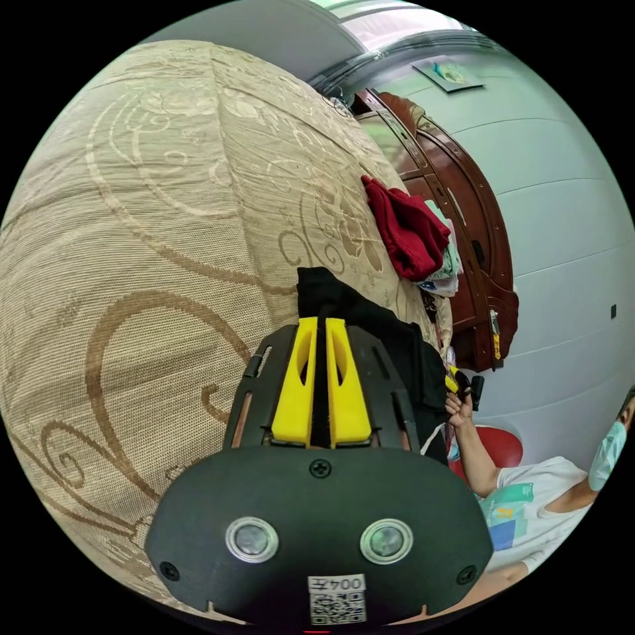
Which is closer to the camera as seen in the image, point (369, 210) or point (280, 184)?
point (280, 184)

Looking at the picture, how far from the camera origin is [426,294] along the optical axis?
30.48 inches

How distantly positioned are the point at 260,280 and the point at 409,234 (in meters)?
0.544

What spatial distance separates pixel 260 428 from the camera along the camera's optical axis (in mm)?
61

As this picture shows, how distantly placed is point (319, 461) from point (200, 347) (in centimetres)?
11.2

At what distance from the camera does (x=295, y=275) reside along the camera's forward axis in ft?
0.688

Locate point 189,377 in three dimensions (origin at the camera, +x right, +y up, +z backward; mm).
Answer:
(-89, -37, -107)

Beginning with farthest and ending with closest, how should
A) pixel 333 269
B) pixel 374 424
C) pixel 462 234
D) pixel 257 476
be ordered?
pixel 462 234
pixel 333 269
pixel 374 424
pixel 257 476

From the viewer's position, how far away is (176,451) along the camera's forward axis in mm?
84

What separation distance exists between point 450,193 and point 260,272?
136.8cm

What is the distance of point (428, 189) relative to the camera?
88.4 centimetres

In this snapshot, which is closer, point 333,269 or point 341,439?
point 341,439

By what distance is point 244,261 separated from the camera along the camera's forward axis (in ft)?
0.482

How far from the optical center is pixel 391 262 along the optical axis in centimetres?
50.0

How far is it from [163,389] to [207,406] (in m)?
0.034

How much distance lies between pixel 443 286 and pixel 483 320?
1.825ft

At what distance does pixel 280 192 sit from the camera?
8.48 inches

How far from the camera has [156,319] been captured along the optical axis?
9.6cm

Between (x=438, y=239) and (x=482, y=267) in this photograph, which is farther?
(x=482, y=267)

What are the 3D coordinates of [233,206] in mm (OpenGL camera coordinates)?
(-82, 113, -148)

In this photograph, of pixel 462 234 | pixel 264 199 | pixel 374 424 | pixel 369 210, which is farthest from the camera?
pixel 462 234

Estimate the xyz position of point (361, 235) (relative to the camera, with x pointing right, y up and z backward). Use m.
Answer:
(0.093, 0.195, -0.381)

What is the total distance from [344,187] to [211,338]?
1.490 feet
